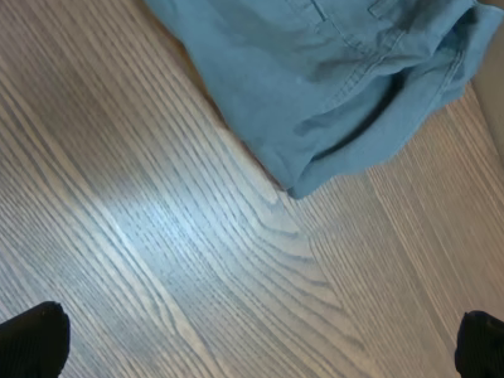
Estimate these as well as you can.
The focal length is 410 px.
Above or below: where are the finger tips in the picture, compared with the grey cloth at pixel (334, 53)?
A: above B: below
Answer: B: below
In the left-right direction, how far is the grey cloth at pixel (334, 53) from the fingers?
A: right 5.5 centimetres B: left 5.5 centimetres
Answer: A: right 5.5 centimetres
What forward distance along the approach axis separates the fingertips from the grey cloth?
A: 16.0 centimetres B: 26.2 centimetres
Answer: B: 26.2 centimetres
